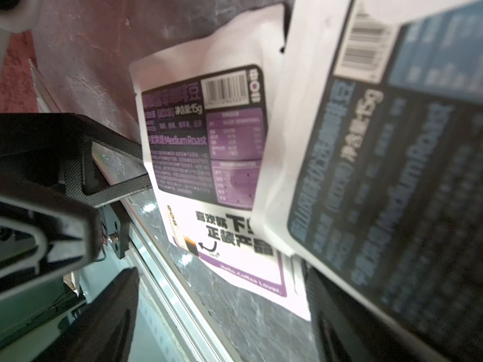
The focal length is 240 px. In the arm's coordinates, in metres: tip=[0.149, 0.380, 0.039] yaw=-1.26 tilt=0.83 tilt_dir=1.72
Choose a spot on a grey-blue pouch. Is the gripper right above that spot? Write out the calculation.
Grey-blue pouch: at (434, 160)
Spot straight below the gripper: (255, 254)
Offset right in the picture ~ 0.050 m
Offset up in the picture ~ 0.060 m
Picture right, in the arm's axes = (cos(yaw), sin(yaw)) = (cos(-1.26), sin(-1.26)) = (0.306, -0.952)
Picture up, in the arm's axes = (-sin(yaw), cos(yaw)) = (0.952, 0.306)
Move = offset right * picture right + offset up * picture up = 0.050 * (0.306, -0.952) + 0.060 * (0.952, 0.306) = (0.072, -0.029) m
Target = tip + move = (0.149, 0.380) + (0.072, -0.029) = (0.221, 0.351) m
Length of the move = sqrt(0.072**2 + (-0.029)**2) = 0.078 m
Lined up (within 0.02 m)? 0.078 >= 0.02, so no
